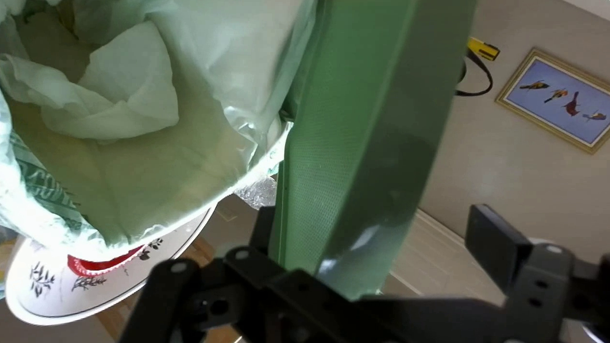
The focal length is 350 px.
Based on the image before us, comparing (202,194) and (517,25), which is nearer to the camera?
(202,194)

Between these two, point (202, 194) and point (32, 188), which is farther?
point (202, 194)

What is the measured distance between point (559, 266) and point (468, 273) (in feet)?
9.578

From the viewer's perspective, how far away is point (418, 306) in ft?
0.303

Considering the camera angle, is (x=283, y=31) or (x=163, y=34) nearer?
(x=283, y=31)

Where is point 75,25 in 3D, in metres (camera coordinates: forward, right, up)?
(0.321, -0.206, 0.132)

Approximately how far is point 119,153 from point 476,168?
9.542 ft

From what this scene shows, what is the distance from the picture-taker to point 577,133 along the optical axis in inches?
94.84

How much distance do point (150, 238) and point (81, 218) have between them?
2.64 inches

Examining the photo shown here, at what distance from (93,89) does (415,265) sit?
97.99 inches

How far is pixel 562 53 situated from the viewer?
2312mm

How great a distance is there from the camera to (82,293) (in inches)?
21.60

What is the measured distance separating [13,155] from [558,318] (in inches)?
8.37

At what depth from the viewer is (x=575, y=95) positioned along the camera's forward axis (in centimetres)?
235.0

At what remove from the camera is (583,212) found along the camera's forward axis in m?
2.545

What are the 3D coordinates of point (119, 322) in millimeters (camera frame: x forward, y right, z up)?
(843, -442, -360)

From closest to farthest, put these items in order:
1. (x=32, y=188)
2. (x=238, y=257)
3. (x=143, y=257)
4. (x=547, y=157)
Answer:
1. (x=238, y=257)
2. (x=32, y=188)
3. (x=143, y=257)
4. (x=547, y=157)

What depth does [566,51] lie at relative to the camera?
2300 mm

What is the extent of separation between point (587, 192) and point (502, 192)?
1.723ft

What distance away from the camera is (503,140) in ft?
8.664

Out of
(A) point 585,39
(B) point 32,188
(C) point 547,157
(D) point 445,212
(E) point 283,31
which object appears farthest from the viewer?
(D) point 445,212

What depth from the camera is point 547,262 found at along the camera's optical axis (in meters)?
0.107

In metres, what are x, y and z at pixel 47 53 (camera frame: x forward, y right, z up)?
(0.318, -0.229, 0.105)
